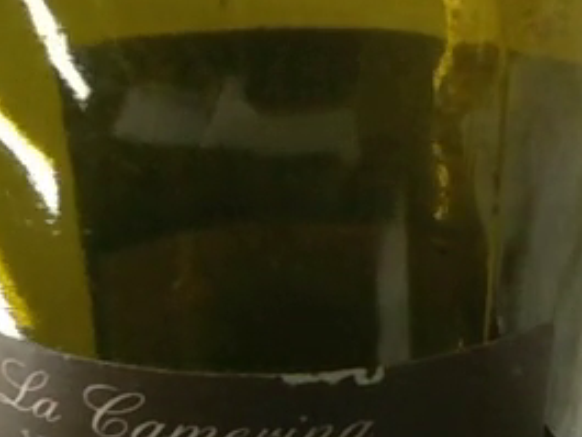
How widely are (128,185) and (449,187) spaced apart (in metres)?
0.024

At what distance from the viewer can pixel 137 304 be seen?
72mm

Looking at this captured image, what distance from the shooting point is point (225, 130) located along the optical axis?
0.069 meters

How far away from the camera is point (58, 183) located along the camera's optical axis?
0.072 m

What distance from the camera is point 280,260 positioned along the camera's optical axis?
7.1 centimetres

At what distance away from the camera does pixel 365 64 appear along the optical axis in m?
0.069

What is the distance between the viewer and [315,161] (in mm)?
70

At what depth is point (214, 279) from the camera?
0.071 m

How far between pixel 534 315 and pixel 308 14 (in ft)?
0.102

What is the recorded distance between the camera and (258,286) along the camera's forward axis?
0.071 meters

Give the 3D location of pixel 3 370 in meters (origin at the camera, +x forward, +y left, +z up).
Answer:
(0.078, 0.023, -0.012)

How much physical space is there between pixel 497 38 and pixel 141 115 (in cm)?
2.7

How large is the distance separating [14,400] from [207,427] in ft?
0.056

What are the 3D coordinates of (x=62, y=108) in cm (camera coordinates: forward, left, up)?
(7.0, 1.6, 0.8)

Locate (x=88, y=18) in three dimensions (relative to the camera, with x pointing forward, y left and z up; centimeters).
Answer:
(6.9, 1.4, 1.4)

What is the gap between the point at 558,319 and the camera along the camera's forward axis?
0.081 m

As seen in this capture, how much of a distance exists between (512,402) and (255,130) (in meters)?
0.033
